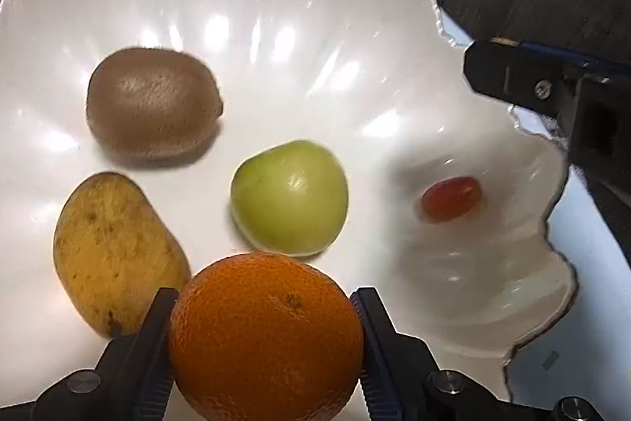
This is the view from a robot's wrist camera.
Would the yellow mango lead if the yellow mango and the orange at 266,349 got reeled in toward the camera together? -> No
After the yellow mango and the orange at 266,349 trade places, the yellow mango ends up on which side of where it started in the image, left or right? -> Right
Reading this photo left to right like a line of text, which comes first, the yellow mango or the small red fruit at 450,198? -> The yellow mango
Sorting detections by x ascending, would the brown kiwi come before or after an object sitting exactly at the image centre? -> Before
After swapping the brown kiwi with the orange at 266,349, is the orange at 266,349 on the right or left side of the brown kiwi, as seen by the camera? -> Left
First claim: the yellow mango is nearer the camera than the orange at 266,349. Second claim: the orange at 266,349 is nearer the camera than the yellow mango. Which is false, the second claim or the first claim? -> The first claim
